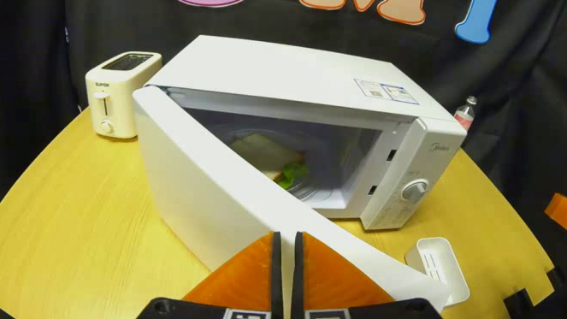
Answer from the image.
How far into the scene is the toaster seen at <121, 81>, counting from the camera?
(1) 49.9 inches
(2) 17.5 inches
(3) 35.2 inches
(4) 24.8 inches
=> 2
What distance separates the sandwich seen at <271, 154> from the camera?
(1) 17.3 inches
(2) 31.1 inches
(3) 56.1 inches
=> 1
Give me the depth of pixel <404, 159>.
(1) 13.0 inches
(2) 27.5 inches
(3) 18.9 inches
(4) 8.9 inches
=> 1
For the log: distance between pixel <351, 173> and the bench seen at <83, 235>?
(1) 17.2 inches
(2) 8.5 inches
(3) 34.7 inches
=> 1
